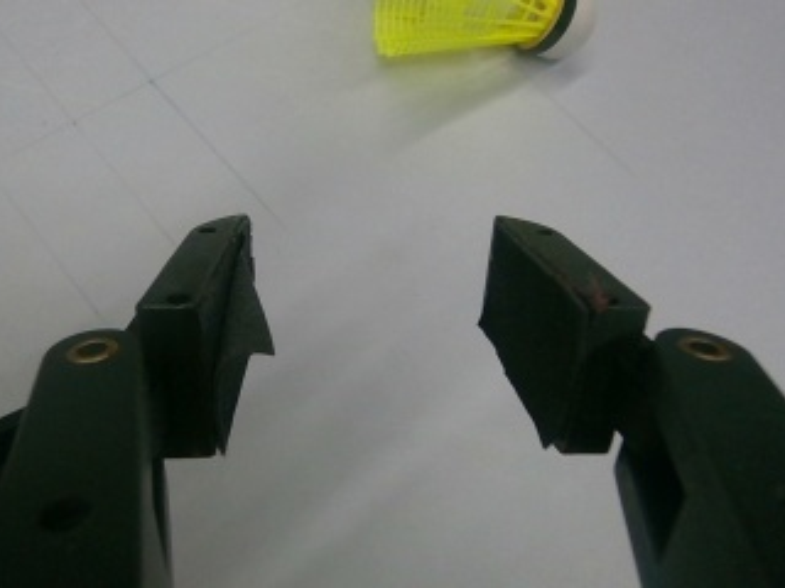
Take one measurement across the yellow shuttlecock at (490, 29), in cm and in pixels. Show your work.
True size ~ 8.0 cm
Edges: (376, 29), (589, 29)
Size in pixels = 589 - 376 = 213 px
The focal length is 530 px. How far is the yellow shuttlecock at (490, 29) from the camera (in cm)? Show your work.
Depth = focal length * true size / size in pixels = 530 * 8.0 / 213 = 19.9 cm
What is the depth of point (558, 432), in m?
0.086
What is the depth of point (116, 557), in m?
0.048
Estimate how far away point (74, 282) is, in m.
0.158
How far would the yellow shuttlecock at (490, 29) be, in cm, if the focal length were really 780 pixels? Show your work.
Depth = focal length * true size / size in pixels = 780 * 8.0 / 213 = 29.3 cm
